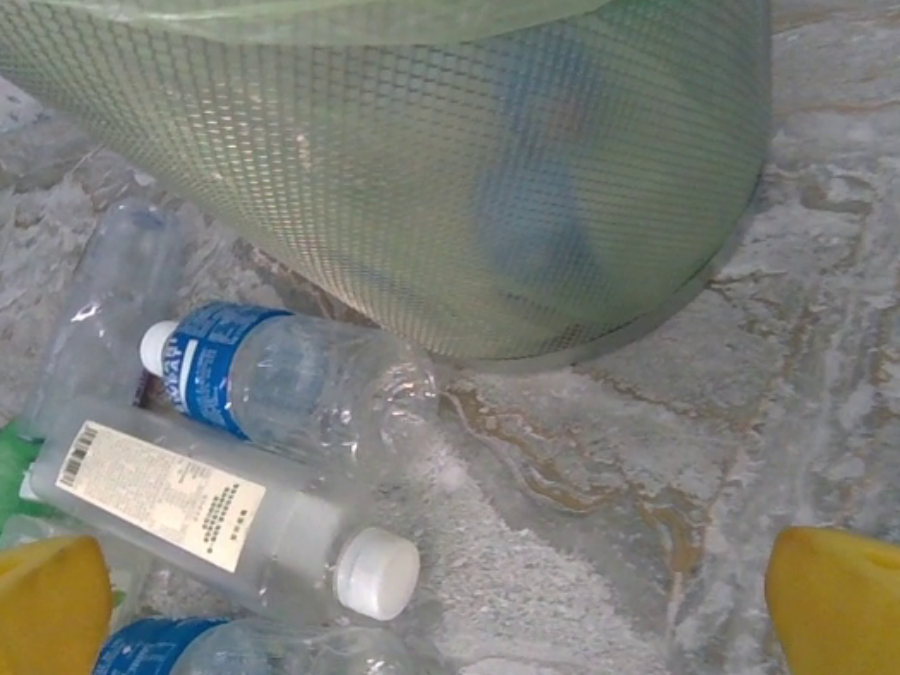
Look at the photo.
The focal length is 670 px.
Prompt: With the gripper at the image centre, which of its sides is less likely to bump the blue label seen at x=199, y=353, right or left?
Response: Right.

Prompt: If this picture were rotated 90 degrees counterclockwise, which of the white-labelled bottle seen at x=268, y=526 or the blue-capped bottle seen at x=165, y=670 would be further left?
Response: The white-labelled bottle.

